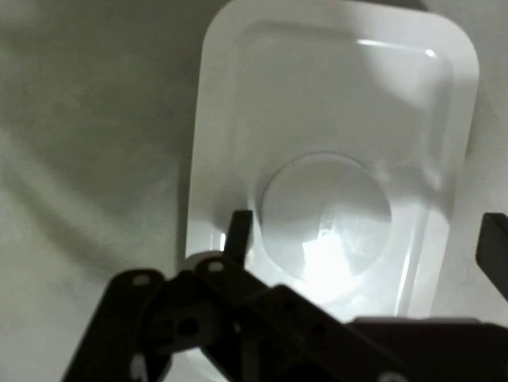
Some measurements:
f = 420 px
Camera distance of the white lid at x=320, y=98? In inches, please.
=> 7.2 in
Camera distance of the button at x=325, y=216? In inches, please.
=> 7.4 in
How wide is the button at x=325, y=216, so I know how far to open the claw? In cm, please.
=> 5.8 cm
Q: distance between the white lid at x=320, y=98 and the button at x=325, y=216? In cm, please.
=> 5.2 cm
